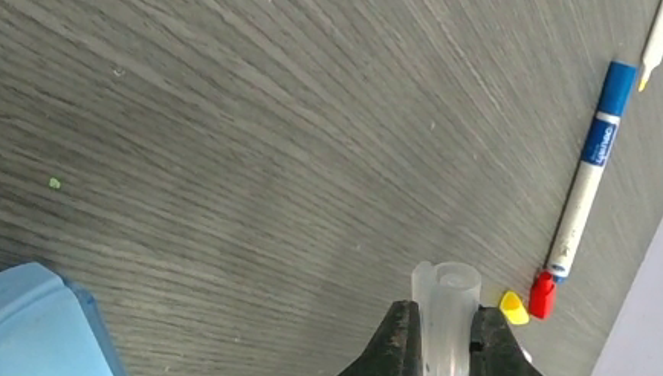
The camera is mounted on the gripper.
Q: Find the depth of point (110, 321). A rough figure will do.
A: That's 16 centimetres.
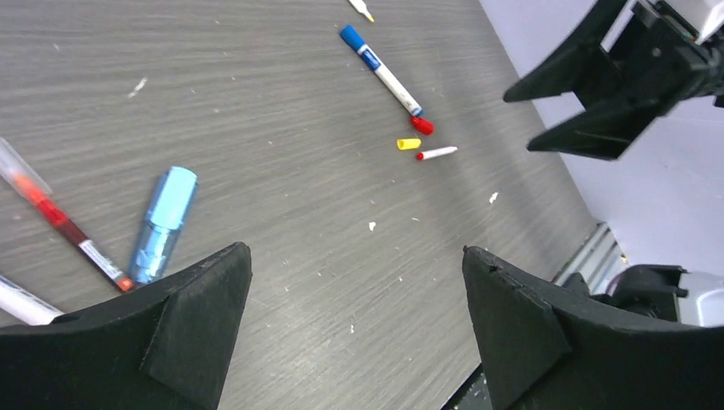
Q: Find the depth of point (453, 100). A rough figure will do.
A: That's 55 centimetres.
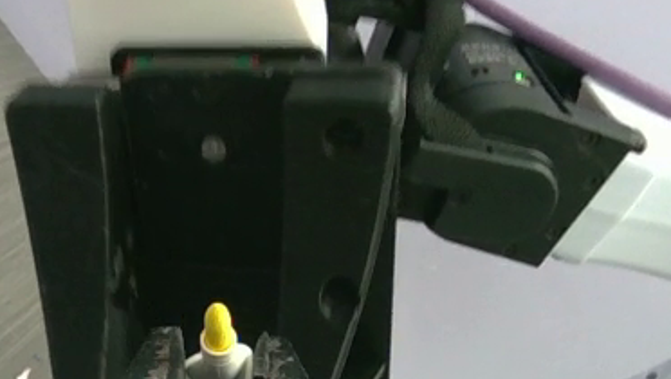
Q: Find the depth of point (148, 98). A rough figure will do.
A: That's 17 centimetres.
